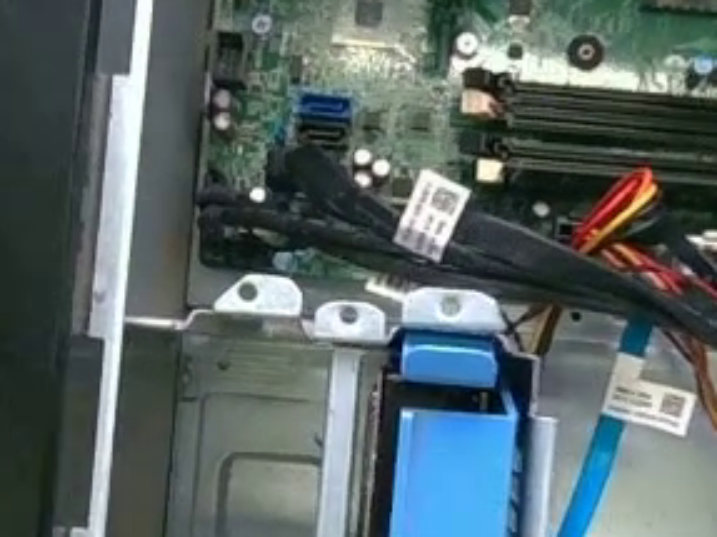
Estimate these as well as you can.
Query: the depth at the spot at pixel <53, 400>?
Result: 16.2 centimetres.
Query: the depth at the spot at pixel <271, 295>?
Result: 17.7 centimetres.
Query: the depth at the spot at pixel <293, 410>?
Result: 33.0 centimetres.
Query: the depth at the spot at pixel <28, 498>?
Result: 16.0 centimetres.
Query: the depth at the spot at pixel <103, 503>?
Result: 16.8 centimetres.
Query: the depth at the spot at pixel <231, 380>?
Result: 33.2 centimetres.
Query: Looking at this photo, what's the depth of the spot at pixel <373, 488>?
Result: 18.0 centimetres.
Query: How far from the spot at pixel <103, 503> is the spot at pixel <53, 400>?
Result: 2.0 centimetres.
